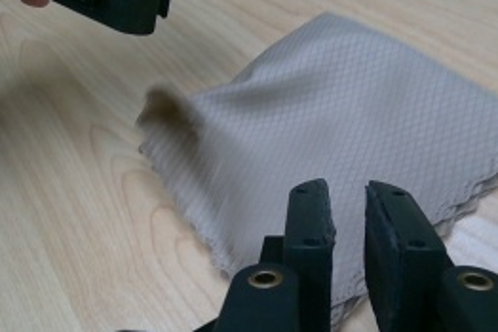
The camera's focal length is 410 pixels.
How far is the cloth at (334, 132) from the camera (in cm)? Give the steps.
True size ≈ 12.3 cm
Endpoints: (205, 241), (425, 57)
Apparent size = √((425 - 205)² + (241 - 57)²) = 287 px
Depth = focal length · true size / apparent size = 410 · 12.3 / 287 = 17.6 cm
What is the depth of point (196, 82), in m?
0.221
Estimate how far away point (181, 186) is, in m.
0.178
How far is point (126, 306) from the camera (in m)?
0.152
